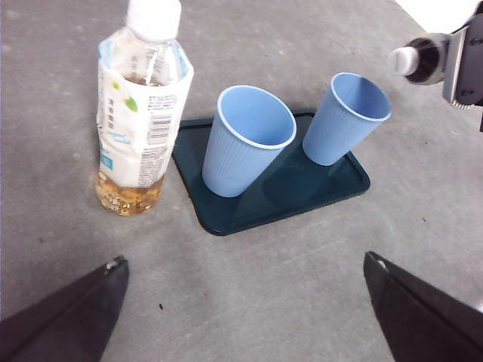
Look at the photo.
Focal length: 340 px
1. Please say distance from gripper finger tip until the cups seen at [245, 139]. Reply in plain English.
My estimate: 19.7 cm.
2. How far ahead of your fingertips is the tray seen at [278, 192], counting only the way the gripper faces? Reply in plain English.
Around 29.8 cm to go.
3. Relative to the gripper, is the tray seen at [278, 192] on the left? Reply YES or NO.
NO
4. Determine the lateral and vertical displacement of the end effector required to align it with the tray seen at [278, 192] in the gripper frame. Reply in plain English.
The gripper should go 3.9 cm to the right and 9.5 cm down.
